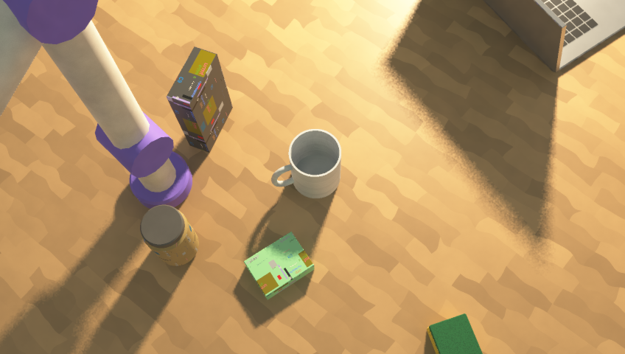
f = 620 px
(1) From where this photo was taken, how far away is the spot at [603, 38], in cm?
Solution: 114.3
(2) How far does the camera sit from the mug at [312, 160], in cm?
Solution: 107.2
(3) Find the real distance, not the image one, between the jar at [169, 235] and the spot at [127, 178]. I need it in cm.
Solution: 21.2
(4) Camera distance of the box at [279, 265], in cm?
Solution: 97.7
(5) Estimate the real-world distance between the mug at [312, 160] and the box at [279, 265]. I need it in cm.
Solution: 19.9
